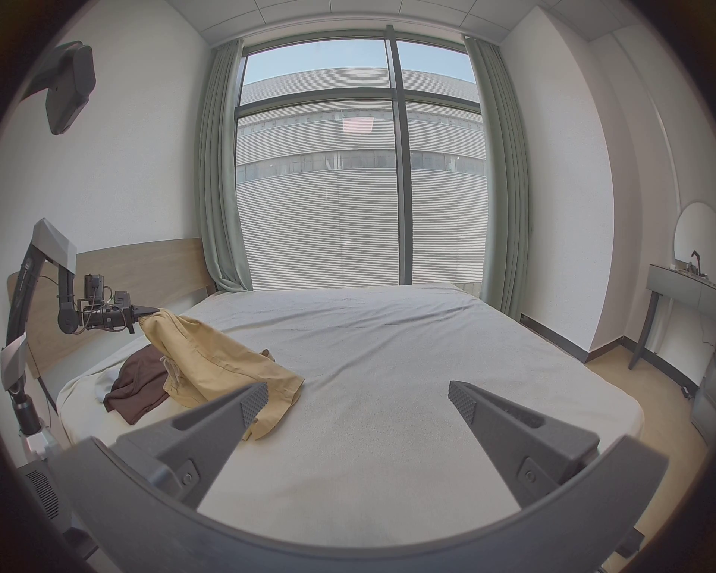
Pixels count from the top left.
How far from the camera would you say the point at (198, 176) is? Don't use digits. One hundred fourteen centimetres.
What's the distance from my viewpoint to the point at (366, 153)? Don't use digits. One hundred thirty-eight centimetres.
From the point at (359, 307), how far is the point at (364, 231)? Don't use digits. Seventy-five centimetres.
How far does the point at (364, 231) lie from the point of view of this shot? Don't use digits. One hundred fifty-four centimetres.
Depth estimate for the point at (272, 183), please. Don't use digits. One hundred forty centimetres.
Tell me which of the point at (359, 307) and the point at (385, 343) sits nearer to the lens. The point at (385, 343).
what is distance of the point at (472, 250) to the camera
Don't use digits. One hundred forty-seven centimetres.
